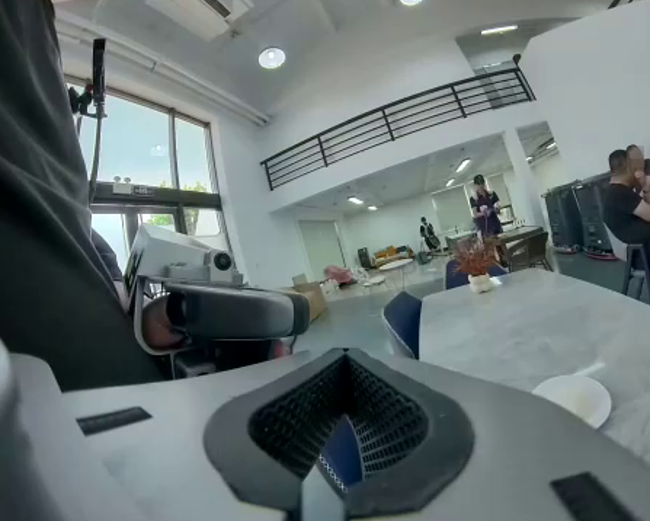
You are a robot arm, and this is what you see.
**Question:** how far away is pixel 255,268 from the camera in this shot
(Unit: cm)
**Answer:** 429.9 cm

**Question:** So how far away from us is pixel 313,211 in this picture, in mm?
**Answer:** 6015 mm

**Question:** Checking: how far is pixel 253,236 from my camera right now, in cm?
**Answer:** 442.0 cm

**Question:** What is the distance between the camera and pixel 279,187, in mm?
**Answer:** 5066 mm

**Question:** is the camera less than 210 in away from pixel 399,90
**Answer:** Yes

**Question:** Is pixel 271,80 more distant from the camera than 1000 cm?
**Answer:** No

